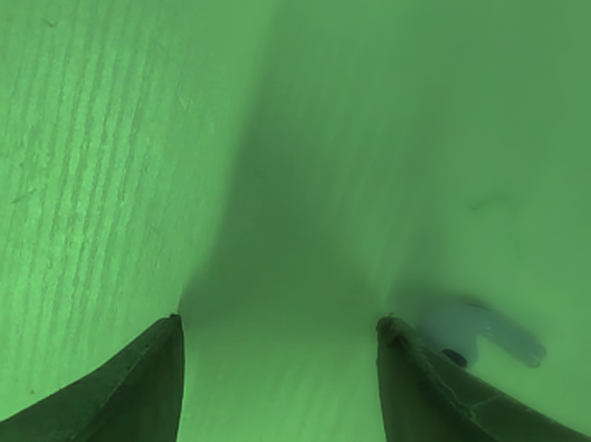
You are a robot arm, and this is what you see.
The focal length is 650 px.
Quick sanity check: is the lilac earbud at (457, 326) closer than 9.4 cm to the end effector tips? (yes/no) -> Yes
